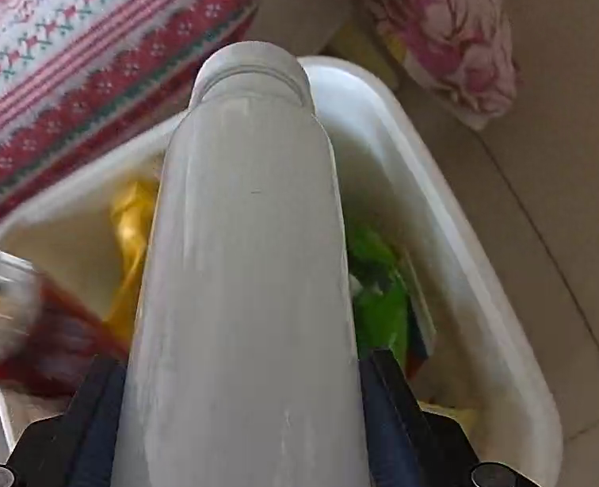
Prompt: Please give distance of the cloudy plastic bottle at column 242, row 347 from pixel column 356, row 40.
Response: 37.3 centimeters.

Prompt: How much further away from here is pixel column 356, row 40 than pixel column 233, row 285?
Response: 32.2 centimeters.

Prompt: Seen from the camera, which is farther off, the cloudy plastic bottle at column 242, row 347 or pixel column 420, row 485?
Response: The cloudy plastic bottle at column 242, row 347.

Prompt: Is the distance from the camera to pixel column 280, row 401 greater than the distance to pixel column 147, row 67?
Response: No.

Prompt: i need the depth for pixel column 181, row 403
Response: 8.7 centimeters.

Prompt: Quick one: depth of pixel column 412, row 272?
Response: 33.1 centimeters.

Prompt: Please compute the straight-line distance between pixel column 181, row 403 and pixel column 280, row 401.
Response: 1.5 centimeters.

